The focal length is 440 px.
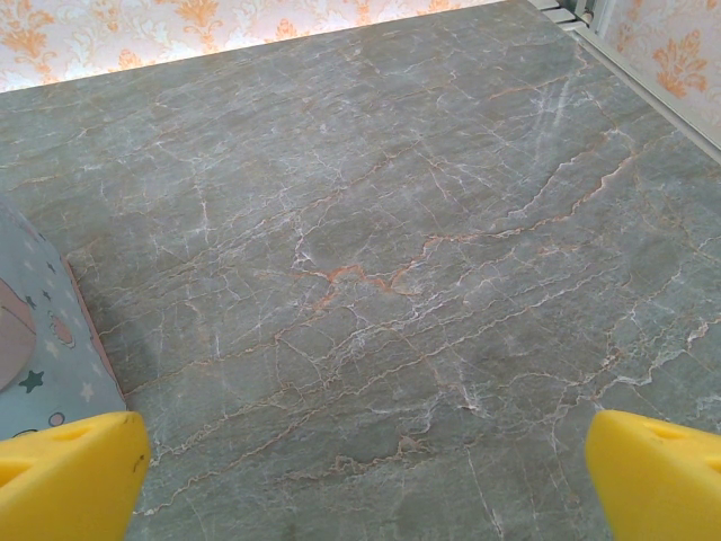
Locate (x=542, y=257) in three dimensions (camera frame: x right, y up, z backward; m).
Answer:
(0.081, 0.004, -0.202)

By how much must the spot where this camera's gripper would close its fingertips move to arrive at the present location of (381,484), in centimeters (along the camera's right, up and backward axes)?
(0.5, -3.8, -5.4)

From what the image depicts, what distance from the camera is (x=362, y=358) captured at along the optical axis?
0.582 ft

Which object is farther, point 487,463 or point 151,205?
point 151,205

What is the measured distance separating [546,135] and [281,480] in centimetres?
22.9

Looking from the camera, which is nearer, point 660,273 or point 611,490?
point 611,490

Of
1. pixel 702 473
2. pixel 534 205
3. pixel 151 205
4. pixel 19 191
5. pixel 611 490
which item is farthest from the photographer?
pixel 19 191

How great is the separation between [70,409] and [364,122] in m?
0.219

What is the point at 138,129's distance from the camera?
0.991 ft

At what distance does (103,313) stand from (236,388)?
8.1cm

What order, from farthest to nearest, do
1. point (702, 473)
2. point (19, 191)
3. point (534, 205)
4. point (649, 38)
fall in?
point (649, 38), point (19, 191), point (534, 205), point (702, 473)

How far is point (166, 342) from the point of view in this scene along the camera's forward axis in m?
0.190

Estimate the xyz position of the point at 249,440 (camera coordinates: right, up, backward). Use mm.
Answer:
(-42, -63, -161)

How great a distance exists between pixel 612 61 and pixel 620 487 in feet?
1.071

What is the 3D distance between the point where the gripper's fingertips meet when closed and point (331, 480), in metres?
0.069

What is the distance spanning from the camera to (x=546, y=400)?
0.525 ft

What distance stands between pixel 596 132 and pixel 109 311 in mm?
277

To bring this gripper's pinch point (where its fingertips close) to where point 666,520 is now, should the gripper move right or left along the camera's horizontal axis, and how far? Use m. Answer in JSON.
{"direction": "right", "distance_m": 0.049}

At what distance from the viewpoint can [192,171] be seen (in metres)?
0.266

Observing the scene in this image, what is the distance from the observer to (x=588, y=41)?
0.345 metres

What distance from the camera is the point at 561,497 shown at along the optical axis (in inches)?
5.51

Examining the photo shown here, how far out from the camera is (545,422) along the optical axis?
0.155m

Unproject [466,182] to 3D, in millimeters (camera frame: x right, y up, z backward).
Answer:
(55, 46, -238)

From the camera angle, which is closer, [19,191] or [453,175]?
[453,175]

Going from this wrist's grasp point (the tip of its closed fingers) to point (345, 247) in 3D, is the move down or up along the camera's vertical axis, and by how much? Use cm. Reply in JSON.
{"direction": "up", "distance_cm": 4.5}

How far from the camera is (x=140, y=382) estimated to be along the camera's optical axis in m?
0.179

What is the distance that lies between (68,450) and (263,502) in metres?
0.089
